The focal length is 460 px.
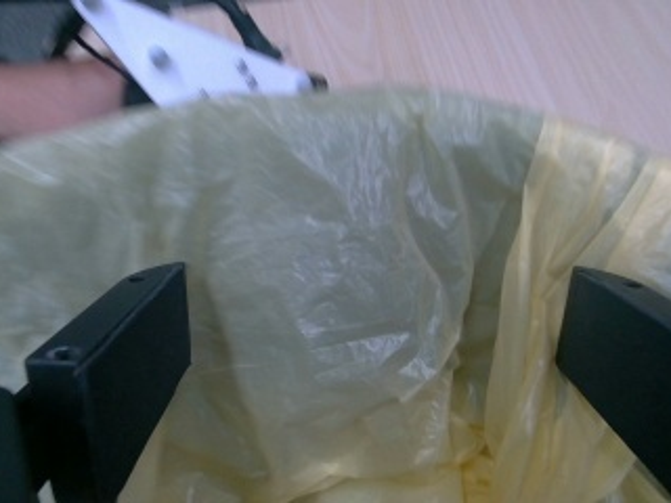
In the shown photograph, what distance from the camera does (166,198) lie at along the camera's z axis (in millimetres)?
119

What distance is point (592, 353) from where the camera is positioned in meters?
0.09

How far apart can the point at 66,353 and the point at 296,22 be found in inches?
14.77

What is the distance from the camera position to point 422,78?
35.3 centimetres

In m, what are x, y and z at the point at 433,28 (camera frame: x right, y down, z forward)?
(0.080, -0.183, 0.373)

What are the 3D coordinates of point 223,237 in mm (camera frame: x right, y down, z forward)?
(-30, -4, 121)

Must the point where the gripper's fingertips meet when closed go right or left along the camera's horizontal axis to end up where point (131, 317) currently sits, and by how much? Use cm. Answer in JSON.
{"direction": "left", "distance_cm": 4.0}

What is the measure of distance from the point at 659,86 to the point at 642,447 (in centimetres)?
37.8

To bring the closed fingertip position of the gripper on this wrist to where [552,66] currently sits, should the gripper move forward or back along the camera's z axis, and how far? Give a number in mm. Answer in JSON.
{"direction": "forward", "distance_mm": 247}

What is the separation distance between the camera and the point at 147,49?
18.1cm

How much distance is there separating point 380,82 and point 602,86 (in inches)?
6.75

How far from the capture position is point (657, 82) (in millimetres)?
355

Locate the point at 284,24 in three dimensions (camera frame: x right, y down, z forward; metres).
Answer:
(-0.043, -0.188, 0.375)

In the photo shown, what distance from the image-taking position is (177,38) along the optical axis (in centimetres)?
18.5

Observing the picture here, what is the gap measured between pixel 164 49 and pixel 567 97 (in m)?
0.30

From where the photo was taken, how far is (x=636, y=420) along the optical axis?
0.08 metres

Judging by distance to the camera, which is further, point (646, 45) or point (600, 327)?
point (646, 45)

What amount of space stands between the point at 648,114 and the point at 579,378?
33.8 cm

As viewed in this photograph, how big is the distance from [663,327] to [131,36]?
0.648ft

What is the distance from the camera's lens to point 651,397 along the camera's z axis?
7.3cm

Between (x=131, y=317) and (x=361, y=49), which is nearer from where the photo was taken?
(x=131, y=317)

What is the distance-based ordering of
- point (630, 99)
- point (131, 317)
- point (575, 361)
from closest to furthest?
point (131, 317) → point (575, 361) → point (630, 99)

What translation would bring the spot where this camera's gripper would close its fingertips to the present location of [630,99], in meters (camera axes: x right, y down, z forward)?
(0.217, -0.122, 0.235)

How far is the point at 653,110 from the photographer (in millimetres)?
345

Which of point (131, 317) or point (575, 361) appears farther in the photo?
point (575, 361)

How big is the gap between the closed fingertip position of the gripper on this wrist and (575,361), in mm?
49

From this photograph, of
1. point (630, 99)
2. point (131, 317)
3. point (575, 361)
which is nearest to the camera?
point (131, 317)
